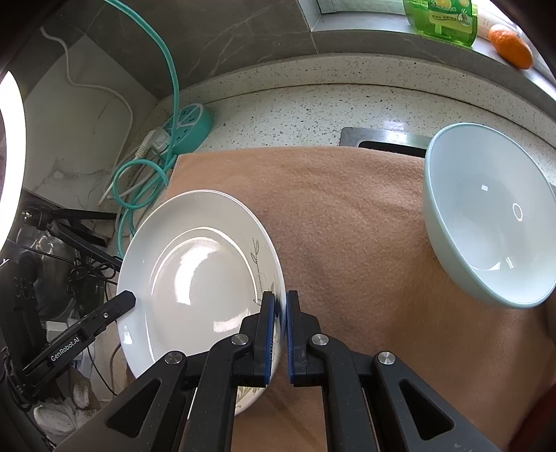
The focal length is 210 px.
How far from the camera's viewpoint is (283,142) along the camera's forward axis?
234 millimetres

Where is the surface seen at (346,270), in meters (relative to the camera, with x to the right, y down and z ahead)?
(0.045, 0.019, 0.135)

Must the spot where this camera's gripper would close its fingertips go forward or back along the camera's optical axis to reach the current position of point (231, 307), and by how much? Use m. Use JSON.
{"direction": "forward", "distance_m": 0.024}

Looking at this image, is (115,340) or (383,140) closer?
(383,140)

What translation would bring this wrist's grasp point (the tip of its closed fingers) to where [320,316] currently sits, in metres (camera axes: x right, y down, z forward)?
(0.026, 0.012, 0.003)

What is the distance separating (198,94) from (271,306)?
398 millimetres

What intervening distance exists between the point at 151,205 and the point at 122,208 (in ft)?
0.325

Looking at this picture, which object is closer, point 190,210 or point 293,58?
point 190,210

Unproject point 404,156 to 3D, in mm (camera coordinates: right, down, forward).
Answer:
(100, -68, 141)

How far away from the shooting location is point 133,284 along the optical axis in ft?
0.592

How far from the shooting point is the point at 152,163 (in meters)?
0.235

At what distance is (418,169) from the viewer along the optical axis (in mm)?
134

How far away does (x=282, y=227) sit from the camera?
0.530 feet

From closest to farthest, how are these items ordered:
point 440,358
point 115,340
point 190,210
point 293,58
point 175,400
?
point 175,400 → point 440,358 → point 190,210 → point 293,58 → point 115,340

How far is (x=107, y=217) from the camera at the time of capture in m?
0.299

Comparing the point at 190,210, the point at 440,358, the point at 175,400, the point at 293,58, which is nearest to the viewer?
the point at 175,400

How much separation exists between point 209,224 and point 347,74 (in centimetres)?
26.1

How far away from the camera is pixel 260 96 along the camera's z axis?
281 millimetres

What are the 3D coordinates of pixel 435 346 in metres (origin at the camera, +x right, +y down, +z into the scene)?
(0.100, 0.067, 0.098)

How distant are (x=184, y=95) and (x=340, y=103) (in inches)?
11.67

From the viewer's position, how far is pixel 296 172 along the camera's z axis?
17.3 centimetres

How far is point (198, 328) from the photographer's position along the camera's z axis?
0.160 meters

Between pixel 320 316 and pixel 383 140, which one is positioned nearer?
pixel 320 316

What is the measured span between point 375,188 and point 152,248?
205 millimetres

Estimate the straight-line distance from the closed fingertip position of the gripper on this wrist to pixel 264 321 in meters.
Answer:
0.037

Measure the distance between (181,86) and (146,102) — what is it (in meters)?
0.098

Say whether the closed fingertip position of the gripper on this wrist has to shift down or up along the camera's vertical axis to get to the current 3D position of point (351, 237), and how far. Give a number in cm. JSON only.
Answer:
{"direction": "up", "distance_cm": 3.9}
